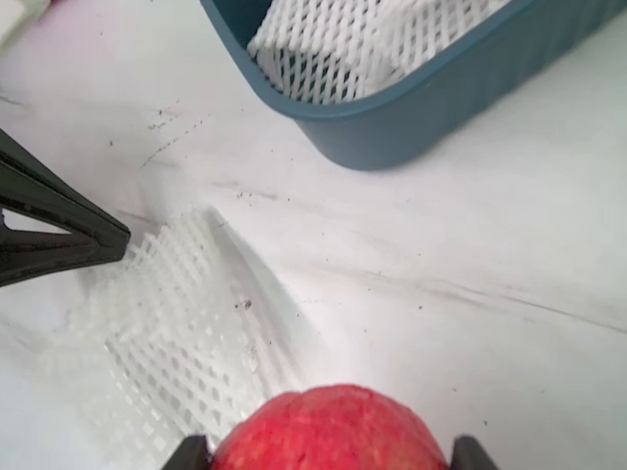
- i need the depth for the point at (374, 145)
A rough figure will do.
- 19 cm
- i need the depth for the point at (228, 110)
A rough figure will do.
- 27 cm
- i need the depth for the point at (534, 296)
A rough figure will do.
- 17 cm
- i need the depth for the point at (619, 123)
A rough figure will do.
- 18 cm
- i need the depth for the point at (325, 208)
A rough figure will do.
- 22 cm
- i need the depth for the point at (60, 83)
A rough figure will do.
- 36 cm
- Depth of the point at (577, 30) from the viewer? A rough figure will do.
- 19 cm
